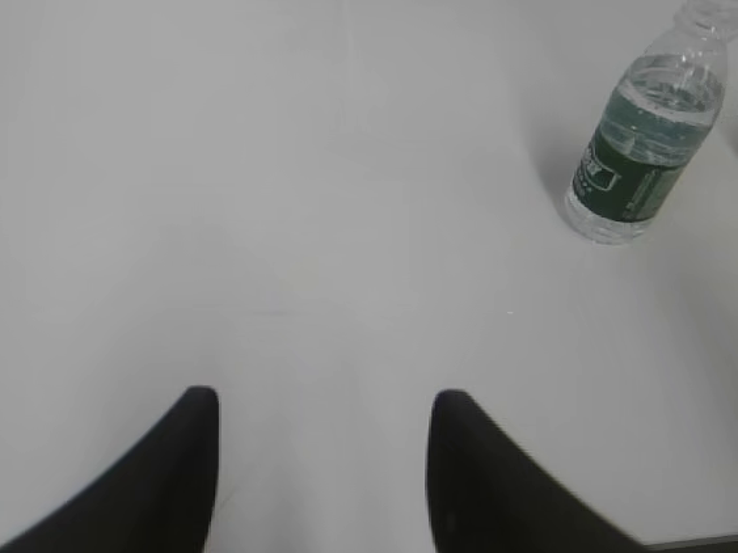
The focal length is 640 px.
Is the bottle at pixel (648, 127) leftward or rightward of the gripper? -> right
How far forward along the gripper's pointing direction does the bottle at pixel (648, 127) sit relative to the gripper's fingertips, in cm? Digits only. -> 28.0
